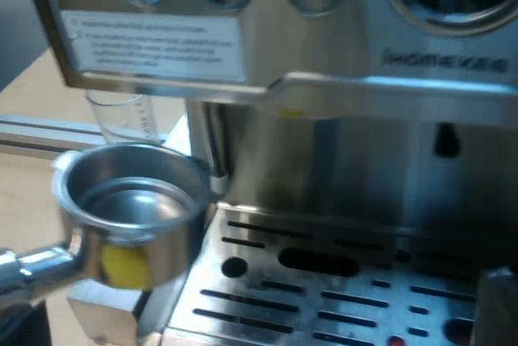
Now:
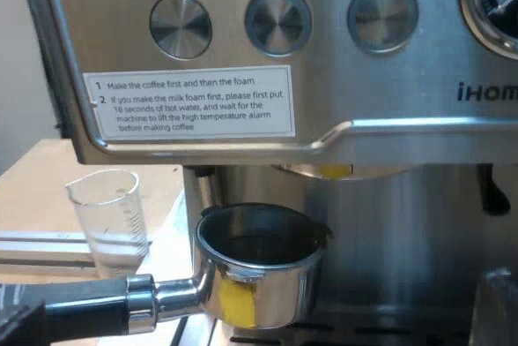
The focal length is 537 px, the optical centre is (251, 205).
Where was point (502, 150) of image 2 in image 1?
[424, 110]
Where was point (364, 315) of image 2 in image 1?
[343, 228]
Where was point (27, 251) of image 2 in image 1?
[57, 137]
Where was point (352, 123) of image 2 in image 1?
[296, 74]
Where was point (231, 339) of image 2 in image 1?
[222, 238]
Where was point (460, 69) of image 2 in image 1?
[385, 35]
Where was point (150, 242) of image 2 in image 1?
[162, 140]
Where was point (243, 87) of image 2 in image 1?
[197, 35]
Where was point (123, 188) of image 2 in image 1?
hidden
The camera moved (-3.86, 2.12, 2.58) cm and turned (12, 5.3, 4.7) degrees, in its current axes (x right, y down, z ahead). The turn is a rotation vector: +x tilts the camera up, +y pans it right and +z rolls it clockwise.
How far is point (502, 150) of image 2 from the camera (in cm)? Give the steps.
In image 1: (424, 110)
Lens distortion: small
Corrected for the turn = (424, 110) rotated by (-12, -5.3, -4.7) degrees = (365, 213)
Parallax in x = 365 - 502 = -137 px
Pixels from centre = 365 - 251 = 114 px
Depth = (focal length · move right - pixels from centre · move ahead) / parallax = (537 · (-3.86) - 114 · 2.58) / (-137) = (-2072.82 - 294.12) / (-137) = -2366.94 / (-137) = 17.3 cm
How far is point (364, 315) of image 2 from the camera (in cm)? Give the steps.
In image 1: (343, 228)
Lens distortion: small
Corrected for the turn = (343, 228) rotated by (-12, -5.3, -4.7) degrees = (301, 337)
Parallax in x = 301 - 364 = -63 px
Pixels from centre = 301 - 251 = 50 px
Depth = (focal length · move right - pixels from centre · move ahead) / parallax = (537 · (-3.86) - 50 · 2.58) / (-63) = (-2072.82 - 129) / (-63) = -2201.82 / (-63) = 34.9 cm
